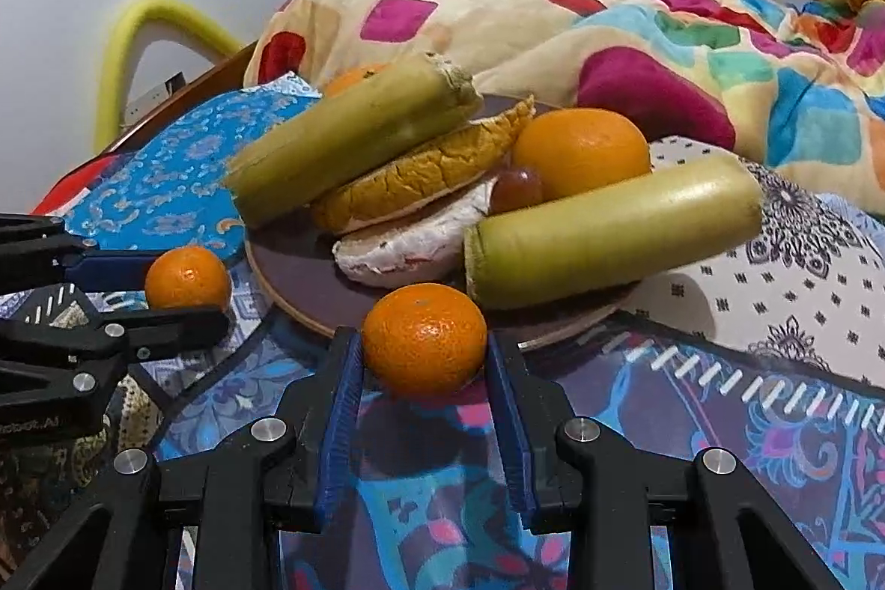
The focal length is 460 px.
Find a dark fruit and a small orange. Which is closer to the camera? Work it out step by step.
Dark fruit: pixel (517, 185), depth ≈ 16.9 cm
Small orange: pixel (422, 334), depth ≈ 11.0 cm
Comparison: 11.0 < 16.9
Closer: small orange
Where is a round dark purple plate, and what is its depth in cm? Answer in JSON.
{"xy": [289, 252], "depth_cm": 20.0}
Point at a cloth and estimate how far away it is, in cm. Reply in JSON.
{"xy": [784, 93], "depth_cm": 35.0}
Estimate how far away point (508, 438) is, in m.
0.085
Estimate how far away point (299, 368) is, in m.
0.167
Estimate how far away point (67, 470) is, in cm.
12.5
